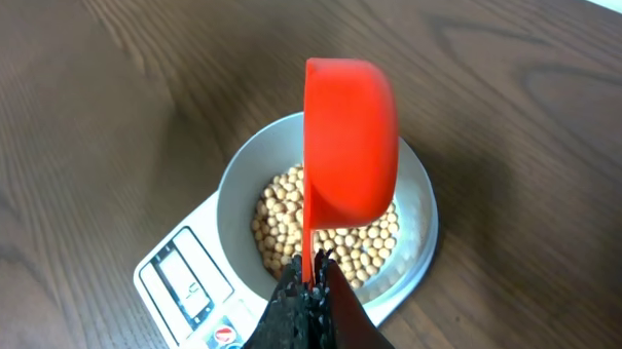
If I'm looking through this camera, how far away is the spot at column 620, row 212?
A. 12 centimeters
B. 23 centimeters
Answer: B.
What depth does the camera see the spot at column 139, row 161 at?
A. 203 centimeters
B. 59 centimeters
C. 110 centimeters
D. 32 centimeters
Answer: D.
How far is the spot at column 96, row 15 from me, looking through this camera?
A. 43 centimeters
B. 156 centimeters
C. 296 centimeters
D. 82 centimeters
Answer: A.
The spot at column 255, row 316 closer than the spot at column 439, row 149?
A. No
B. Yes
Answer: B.
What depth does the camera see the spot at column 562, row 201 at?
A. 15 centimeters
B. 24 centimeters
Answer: B.
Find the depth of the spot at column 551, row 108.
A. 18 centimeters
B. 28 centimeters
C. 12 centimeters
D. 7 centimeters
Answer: B.
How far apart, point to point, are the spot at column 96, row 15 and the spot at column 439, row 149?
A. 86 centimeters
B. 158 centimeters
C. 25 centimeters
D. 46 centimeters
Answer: D.
